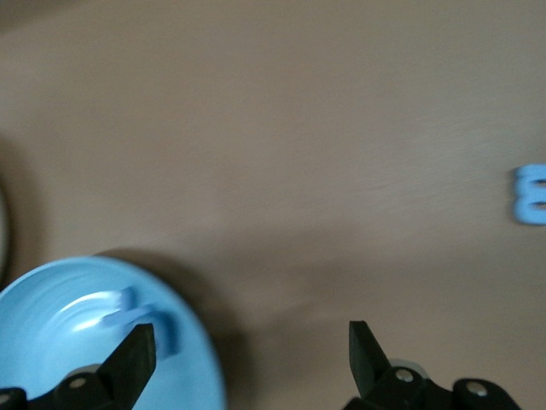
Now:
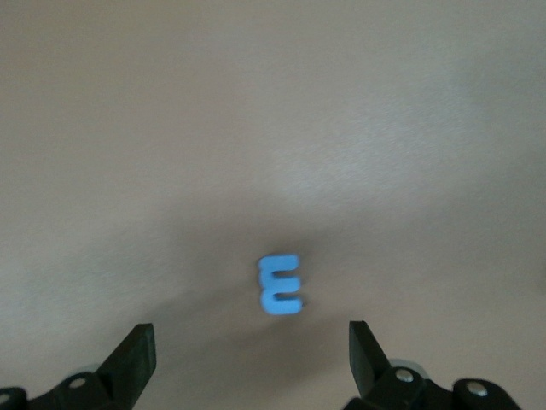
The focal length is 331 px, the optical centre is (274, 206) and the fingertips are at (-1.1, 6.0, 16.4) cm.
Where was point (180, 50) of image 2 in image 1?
out of view
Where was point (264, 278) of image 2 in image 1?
[521, 186]
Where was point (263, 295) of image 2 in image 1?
[517, 204]
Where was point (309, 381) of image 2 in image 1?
out of view
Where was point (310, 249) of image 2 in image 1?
out of view
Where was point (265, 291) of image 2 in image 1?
[521, 199]
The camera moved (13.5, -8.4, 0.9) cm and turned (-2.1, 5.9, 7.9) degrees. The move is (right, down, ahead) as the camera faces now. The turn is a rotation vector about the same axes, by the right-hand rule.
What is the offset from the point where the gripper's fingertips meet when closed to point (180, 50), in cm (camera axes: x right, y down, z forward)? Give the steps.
In image 1: out of view, so can't triangulate
Estimated depth ≈ 21.5 cm
Right of the camera = (x - centre x) · depth / focal length = (180 - 274) · 21.5 / 331 = -6.1 cm
Down from the camera = (y - centre y) · depth / focal length = (50 - 206) · 21.5 / 331 = -10.1 cm
Offset = (right, down, depth) - fingertips = (-6.1, -10.1, 21.5) - (-1.1, 6.0, 16.4) = (-5.0, -16.1, 5.1) cm
If I closed now, would that point be between the fingertips? no
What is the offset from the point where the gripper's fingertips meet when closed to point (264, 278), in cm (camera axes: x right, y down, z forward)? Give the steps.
In image 1: (521, 186)
Lens distortion: small
Without the rotation = (521, 186) rotated by (2.1, -5.9, -7.9) degrees = (467, 146)
Parallax in x = 467 - 264 = 203 px
Pixels from centre = 467 - 274 = 193 px
Depth = (focal length · move right - pixels from centre · move ahead) / parallax = (331 · 13.5 - 193 · 0.9) / 203 = (4468.5 - 173.7) / 203 = 4294.8 / 203 = 21.2 cm
Right of the camera = (x - centre x) · depth / focal length = (264 - 274) · 21.2 / 331 = -0.6 cm
Down from the camera = (y - centre y) · depth / focal length = (278 - 206) · 21.2 / 331 = 4.6 cm
Offset = (right, down, depth) - fingertips = (-0.6, 4.6, 21.2) - (-1.1, 6.0, 16.4) = (0.5, -1.4, 4.8) cm
If I closed now, would that point be between the fingertips? no
